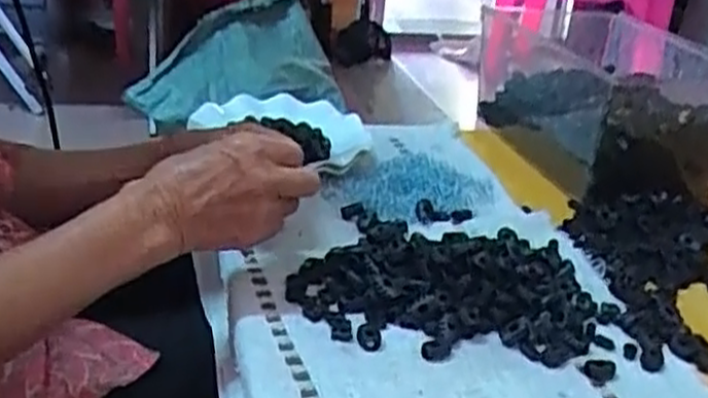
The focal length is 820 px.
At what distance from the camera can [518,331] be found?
0.600m

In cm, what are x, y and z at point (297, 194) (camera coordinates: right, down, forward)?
(-4.0, -0.3, 59.2)

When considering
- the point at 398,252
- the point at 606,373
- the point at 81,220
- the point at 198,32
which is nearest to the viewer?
the point at 81,220

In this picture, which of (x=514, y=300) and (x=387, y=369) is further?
(x=514, y=300)

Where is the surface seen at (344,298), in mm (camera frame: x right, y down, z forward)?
(-7, 75, 617)

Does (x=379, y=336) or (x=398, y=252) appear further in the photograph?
(x=398, y=252)

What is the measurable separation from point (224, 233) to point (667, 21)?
215.1 centimetres

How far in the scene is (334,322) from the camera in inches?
23.67

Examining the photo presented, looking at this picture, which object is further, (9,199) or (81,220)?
(9,199)

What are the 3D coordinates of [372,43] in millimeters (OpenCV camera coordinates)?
(56, -482, 2556)

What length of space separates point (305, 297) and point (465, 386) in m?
0.141

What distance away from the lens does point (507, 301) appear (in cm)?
61.2

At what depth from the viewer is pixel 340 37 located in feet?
7.830

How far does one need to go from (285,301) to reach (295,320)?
2.0 cm

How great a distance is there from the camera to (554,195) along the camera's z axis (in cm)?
85.2

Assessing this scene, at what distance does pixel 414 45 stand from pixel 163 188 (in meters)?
2.057

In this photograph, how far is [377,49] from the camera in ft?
8.374

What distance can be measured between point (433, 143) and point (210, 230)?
43.1cm

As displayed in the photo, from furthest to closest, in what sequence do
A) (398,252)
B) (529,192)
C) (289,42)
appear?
(289,42)
(529,192)
(398,252)

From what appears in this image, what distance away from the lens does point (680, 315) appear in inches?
25.56

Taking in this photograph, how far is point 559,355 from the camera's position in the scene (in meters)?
0.590

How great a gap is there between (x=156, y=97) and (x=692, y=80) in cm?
74.4

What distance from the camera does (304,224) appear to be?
726mm
